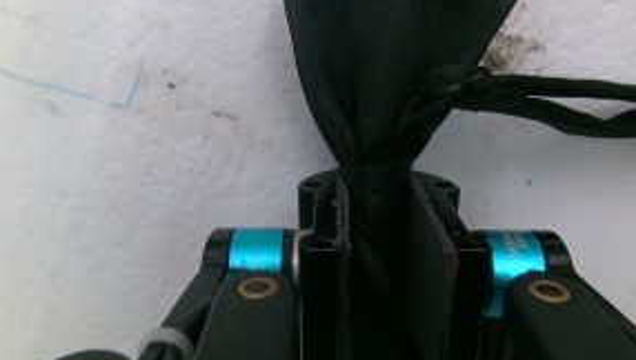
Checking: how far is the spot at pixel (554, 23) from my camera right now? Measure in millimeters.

112 mm.

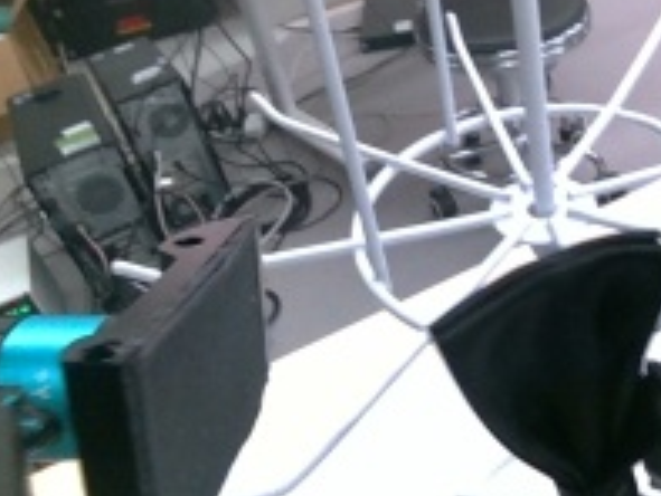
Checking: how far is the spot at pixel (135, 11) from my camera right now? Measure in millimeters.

2589 mm.

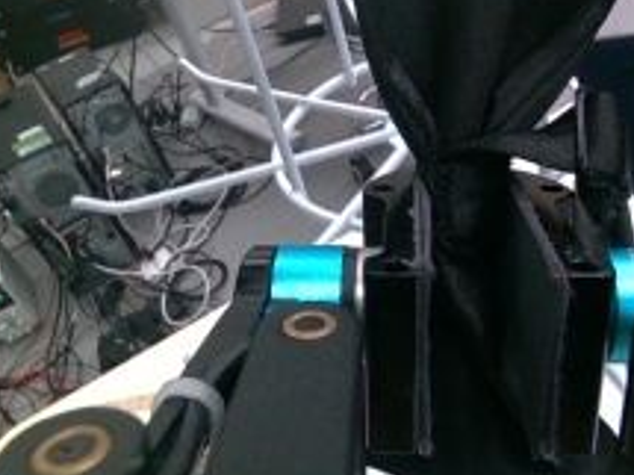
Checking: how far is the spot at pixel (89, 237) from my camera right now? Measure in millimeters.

1497 mm.

